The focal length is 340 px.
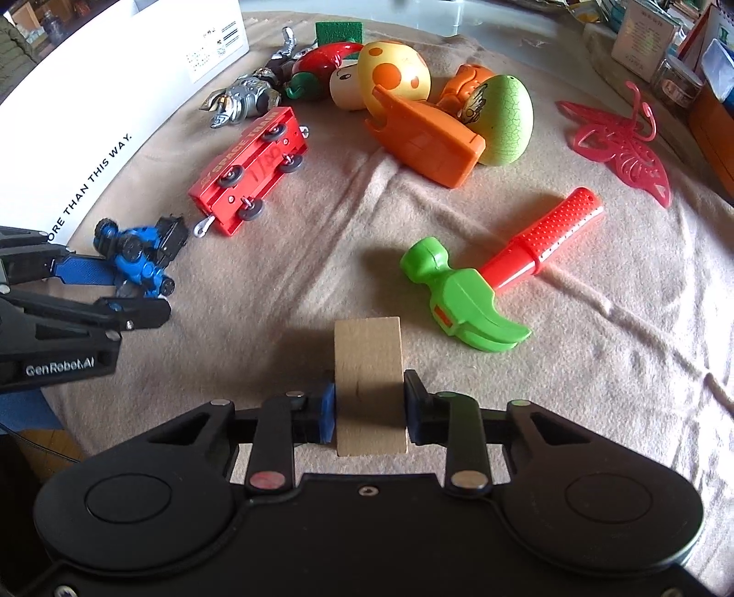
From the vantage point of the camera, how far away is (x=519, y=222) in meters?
0.197

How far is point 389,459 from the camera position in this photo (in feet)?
0.488

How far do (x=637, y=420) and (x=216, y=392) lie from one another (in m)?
0.238

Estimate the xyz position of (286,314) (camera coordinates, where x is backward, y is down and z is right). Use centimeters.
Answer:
(-17.5, 0.6, -4.4)

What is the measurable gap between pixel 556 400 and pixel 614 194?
0.563 ft

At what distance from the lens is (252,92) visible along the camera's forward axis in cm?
22.1

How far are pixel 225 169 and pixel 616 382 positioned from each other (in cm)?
25.4

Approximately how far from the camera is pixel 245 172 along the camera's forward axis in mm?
182

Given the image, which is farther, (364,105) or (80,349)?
(364,105)

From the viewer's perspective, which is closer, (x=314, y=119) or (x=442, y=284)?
(x=442, y=284)

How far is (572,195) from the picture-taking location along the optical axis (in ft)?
0.616

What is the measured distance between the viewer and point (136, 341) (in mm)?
171

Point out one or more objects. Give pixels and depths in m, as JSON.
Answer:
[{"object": "block", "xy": [369, 381], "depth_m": 0.122}, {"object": "hammer", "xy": [482, 285], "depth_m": 0.157}, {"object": "box", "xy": [115, 115], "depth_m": 0.190}]

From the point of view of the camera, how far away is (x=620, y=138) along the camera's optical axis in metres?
0.216

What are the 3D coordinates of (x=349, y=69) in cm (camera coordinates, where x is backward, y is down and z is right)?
(-20.8, -17.0, -1.6)

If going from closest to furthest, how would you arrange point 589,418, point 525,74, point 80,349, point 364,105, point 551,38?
1. point 80,349
2. point 589,418
3. point 364,105
4. point 525,74
5. point 551,38

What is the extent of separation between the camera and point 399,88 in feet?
0.624

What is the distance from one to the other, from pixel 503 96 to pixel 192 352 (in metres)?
0.228
